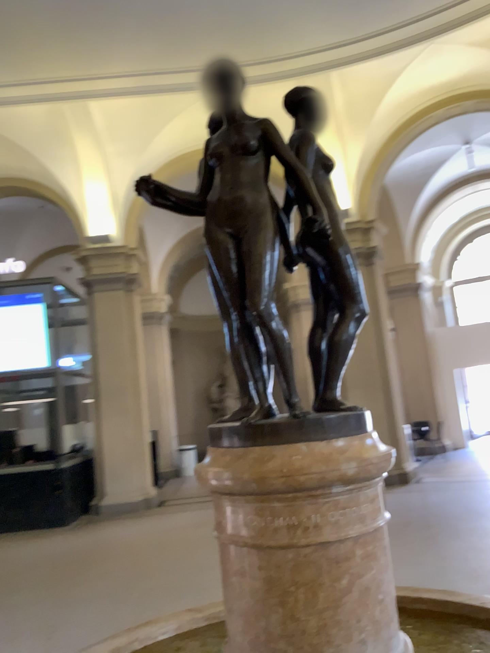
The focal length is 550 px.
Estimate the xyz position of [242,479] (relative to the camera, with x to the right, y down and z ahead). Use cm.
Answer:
(-1, 37, 129)

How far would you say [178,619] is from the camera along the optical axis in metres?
2.23

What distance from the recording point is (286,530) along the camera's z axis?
4.19 feet

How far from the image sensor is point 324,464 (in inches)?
49.9

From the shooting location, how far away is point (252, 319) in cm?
138

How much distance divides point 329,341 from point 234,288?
1.02ft

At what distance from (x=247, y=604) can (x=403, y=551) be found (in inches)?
68.5

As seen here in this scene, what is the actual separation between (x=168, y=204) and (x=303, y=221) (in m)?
0.38

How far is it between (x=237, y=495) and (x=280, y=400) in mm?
252

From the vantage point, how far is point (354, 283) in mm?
1523

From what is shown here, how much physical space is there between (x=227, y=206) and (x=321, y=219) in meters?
0.27

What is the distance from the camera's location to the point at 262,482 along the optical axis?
1.27 m

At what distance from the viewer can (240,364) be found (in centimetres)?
153

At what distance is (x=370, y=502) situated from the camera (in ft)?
4.44

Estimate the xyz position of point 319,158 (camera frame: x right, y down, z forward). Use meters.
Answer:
(0.21, -0.47, 1.55)

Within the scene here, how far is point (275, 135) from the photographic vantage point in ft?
4.84

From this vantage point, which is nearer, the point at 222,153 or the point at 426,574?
the point at 222,153

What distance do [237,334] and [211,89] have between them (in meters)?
0.67

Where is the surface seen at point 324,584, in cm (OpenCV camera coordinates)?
(18, 59, 125)
